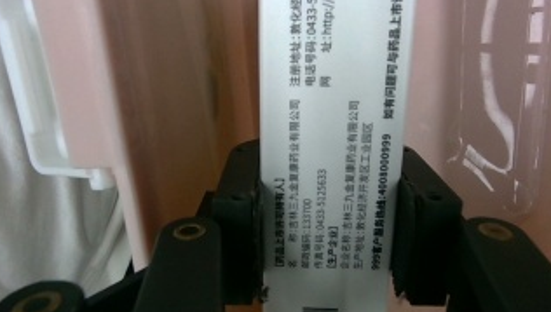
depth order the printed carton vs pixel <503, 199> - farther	Pixel <503, 199>.
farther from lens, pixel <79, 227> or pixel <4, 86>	Pixel <79, 227>.
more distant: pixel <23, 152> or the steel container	Steel container not found.
